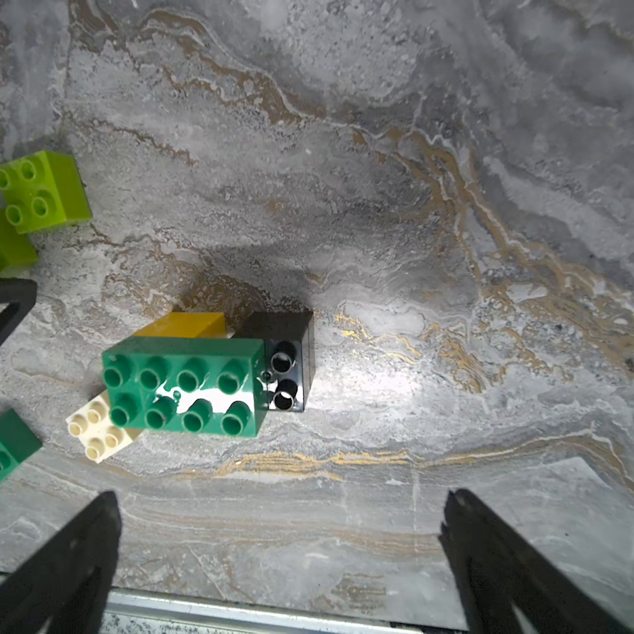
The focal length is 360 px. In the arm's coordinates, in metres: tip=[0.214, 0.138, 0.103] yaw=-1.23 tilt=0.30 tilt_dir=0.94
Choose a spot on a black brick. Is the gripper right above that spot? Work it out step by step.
Black brick: pixel (287, 369)
Where the gripper would land: (319, 379)
Gap right in the picture ≈ -0.011 m
Gap up in the picture ≈ 0.017 m
Picture right, in the arm's axes = (cos(yaw), sin(yaw)) = (cos(-1.23), sin(-1.23)) = (0.334, -0.942)
Picture up, in the arm's axes = (-sin(yaw), cos(yaw)) = (0.942, 0.334)
Move = gap right · picture right + gap up · picture up = -0.011 · (0.334, -0.942) + 0.017 · (0.942, 0.334) = (0.012, 0.016) m
Goal = tip + move = (0.214, 0.138) + (0.012, 0.016) = (0.226, 0.154) m
Distance to move = √(0.012² + 0.016²) = 0.02000 m
Lined up (within 0.02 m)? 0.02000 ≥ 0.02, so no
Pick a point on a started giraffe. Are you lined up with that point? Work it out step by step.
Started giraffe: pixel (183, 384)
Where the gripper would land: (319, 379)
Gap right in the picture ≈ -0.047 m
Gap up in the picture ≈ 0.016 m
Picture right, in the arm's axes = (cos(yaw), sin(yaw)) = (cos(-1.23), sin(-1.23)) = (0.334, -0.942)
Picture up, in the arm's axes = (-sin(yaw), cos(yaw)) = (0.942, 0.334)
Move = gap right · picture right + gap up · picture up = -0.047 · (0.334, -0.942) + 0.016 · (0.942, 0.334) = (-0.001, 0.050) m
Goal = tip + move = (0.214, 0.138) + (-0.001, 0.050) = (0.213, 0.188) m
Distance to move = √((-0.001)² + 0.050²) = 0.050 m
Lined up (within 0.02 m)? 0.050 ≥ 0.02, so no
